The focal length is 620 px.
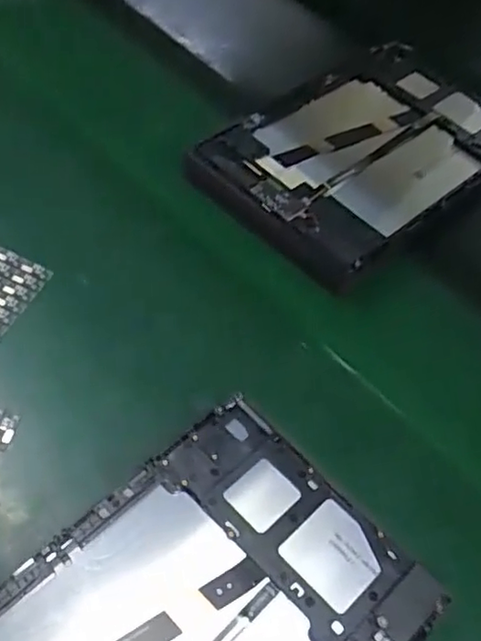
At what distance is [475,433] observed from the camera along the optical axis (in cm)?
40.7

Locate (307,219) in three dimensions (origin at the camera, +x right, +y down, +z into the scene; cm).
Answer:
(4.3, -6.5, 43.4)

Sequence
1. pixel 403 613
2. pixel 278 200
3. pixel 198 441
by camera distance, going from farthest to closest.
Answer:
pixel 278 200 > pixel 198 441 > pixel 403 613

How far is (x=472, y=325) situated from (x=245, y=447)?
23.3 centimetres

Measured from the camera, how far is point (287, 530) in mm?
300

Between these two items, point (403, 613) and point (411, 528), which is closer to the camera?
point (403, 613)

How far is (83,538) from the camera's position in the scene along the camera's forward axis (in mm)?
284

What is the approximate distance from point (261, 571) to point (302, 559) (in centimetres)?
2.1

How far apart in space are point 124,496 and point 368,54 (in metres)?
0.43

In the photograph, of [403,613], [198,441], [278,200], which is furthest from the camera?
[278,200]

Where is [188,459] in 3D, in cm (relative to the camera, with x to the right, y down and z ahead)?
(-2.6, 7.1, 31.2)

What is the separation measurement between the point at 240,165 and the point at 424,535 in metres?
0.28

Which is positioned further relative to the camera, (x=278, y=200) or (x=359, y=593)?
(x=278, y=200)

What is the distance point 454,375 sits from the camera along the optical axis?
433 millimetres

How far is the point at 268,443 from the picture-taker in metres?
0.32

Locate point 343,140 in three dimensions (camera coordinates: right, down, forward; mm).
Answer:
(75, -132, 501)

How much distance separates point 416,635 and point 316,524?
0.07m

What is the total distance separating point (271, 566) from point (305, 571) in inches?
0.67

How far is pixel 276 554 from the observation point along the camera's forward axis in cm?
29.1

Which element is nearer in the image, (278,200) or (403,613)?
(403,613)

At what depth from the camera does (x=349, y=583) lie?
29.0 centimetres

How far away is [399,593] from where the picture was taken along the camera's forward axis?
289 millimetres

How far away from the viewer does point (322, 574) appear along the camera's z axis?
0.29 m
